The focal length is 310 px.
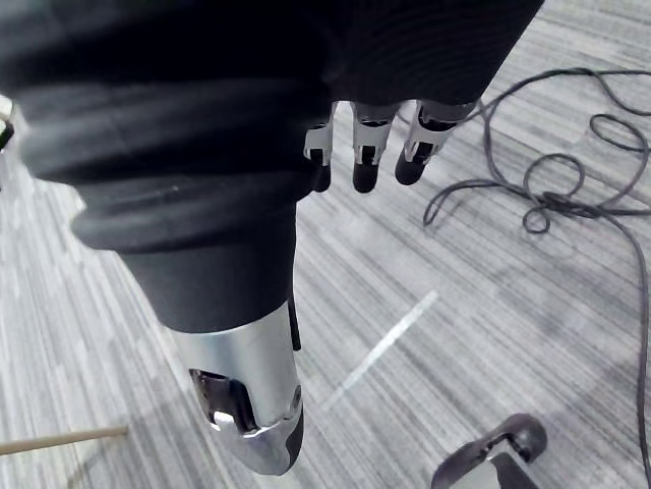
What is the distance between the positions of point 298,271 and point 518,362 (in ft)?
1.484

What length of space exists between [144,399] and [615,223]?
1.061 metres

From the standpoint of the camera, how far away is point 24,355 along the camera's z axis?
1.085 metres

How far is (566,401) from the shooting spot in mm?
454

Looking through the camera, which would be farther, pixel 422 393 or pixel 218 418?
pixel 422 393

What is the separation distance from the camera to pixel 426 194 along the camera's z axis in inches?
25.71

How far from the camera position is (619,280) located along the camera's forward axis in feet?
1.552

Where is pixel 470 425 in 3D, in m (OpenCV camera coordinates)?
(0.245, 0.270, 0.495)

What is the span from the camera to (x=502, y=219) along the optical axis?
57.5 centimetres

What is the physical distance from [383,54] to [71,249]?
1453mm

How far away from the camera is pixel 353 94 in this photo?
8.4cm

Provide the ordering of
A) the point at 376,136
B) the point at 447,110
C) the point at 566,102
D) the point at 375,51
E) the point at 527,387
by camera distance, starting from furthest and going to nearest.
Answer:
the point at 566,102 > the point at 527,387 > the point at 376,136 > the point at 447,110 > the point at 375,51

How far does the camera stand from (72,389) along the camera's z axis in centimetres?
92.7

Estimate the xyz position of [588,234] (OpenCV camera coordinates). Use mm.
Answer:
(447, -35, 510)

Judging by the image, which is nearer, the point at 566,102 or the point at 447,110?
the point at 447,110

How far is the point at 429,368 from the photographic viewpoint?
0.547 meters

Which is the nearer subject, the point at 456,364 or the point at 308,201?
the point at 456,364

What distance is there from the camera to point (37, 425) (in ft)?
3.099

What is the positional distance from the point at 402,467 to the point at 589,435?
0.275m

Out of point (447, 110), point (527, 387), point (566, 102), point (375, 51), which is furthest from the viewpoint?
point (566, 102)

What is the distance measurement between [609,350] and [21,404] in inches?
61.07

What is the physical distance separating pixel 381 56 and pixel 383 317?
576 mm

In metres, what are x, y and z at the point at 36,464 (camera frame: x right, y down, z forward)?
(-0.830, 0.615, 0.893)
